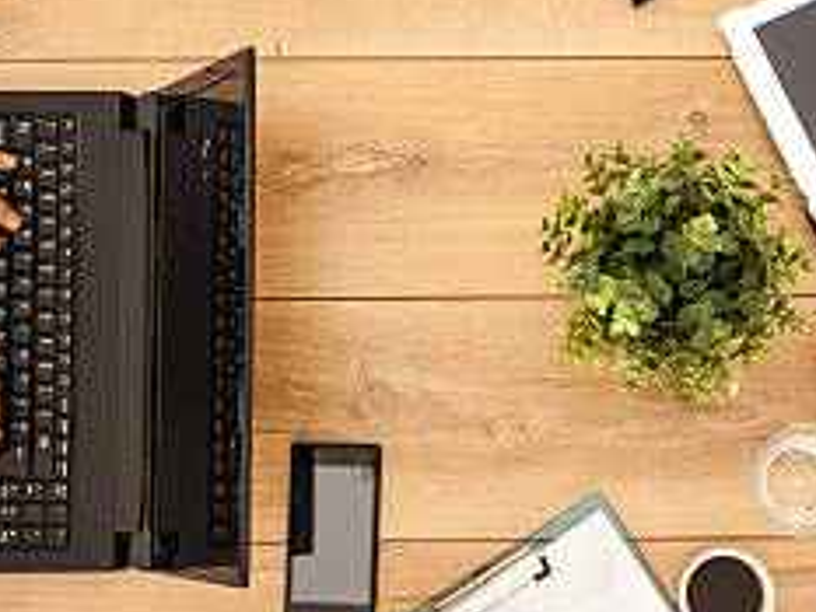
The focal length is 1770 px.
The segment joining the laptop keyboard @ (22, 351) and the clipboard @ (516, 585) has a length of 43 cm.
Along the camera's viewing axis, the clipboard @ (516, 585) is 141 cm out.
